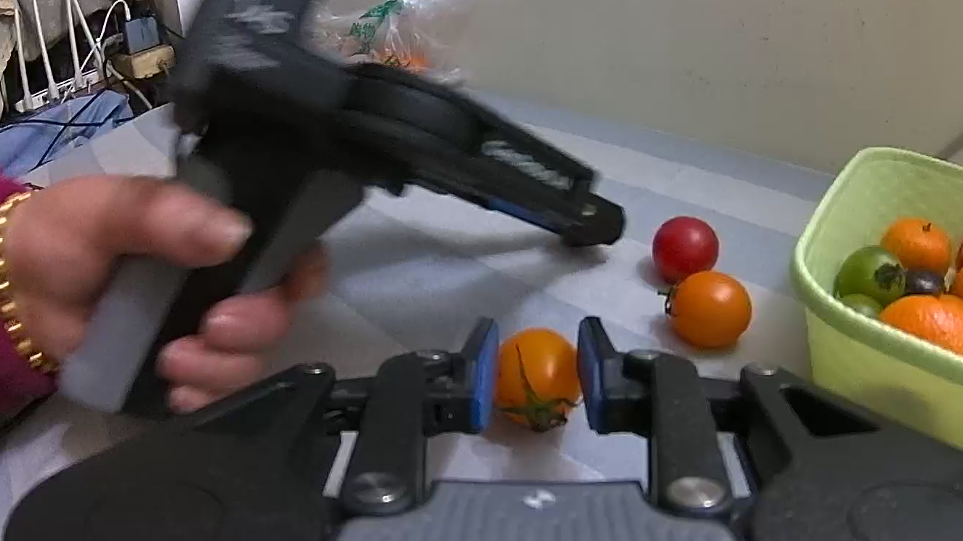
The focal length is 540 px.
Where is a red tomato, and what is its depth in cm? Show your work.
Pixel: (685, 249)
Opposite edges: (653, 260), (716, 233)
Size in pixels = √((716 − 653)² + (260 − 233)²) = 69 px
Physical size ≈ 3.0 cm
Depth = focal length × physical size / size in pixels = 540 × 3.0 / 69 = 23.5 cm
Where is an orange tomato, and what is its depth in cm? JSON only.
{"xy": [536, 378], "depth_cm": 13.2}
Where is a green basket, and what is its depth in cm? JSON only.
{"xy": [936, 396], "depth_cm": 11.8}
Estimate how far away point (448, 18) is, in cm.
52.8
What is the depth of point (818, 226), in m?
0.174
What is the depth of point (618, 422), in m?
0.097
